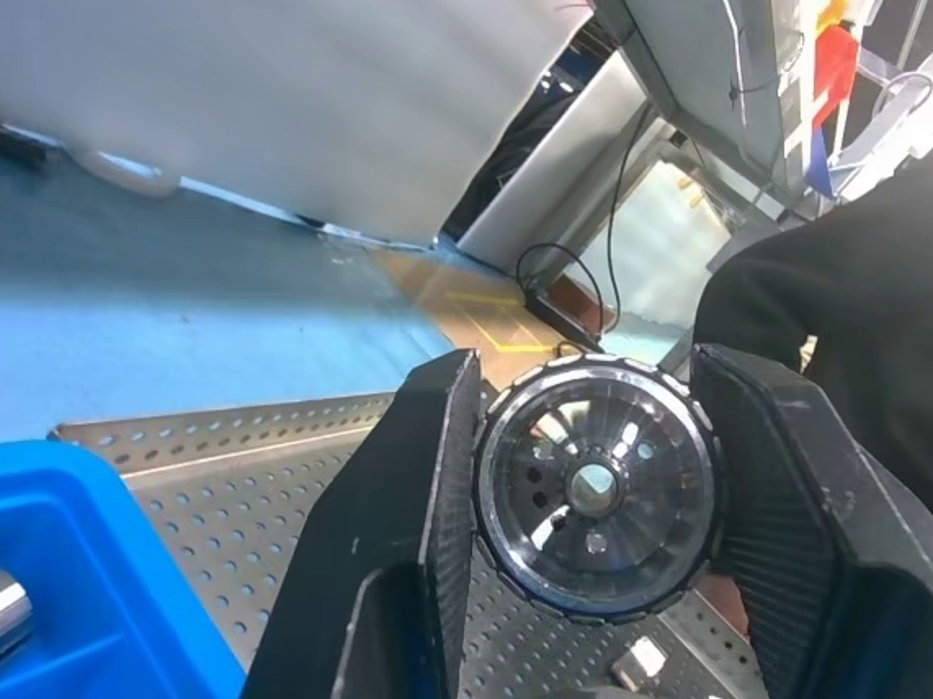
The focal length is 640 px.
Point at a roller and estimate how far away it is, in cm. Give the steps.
Location: (595, 489)
Endpoints: (597, 355), (597, 618)
Size in pixels = 618 - 355 = 263 px
Real size ≈ 3.3 cm
Depth = focal length · real size / size in pixels = 640 · 3.3 / 263 = 8.0 cm
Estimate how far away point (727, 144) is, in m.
0.989
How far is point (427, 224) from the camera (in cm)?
93.7
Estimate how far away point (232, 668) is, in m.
0.203
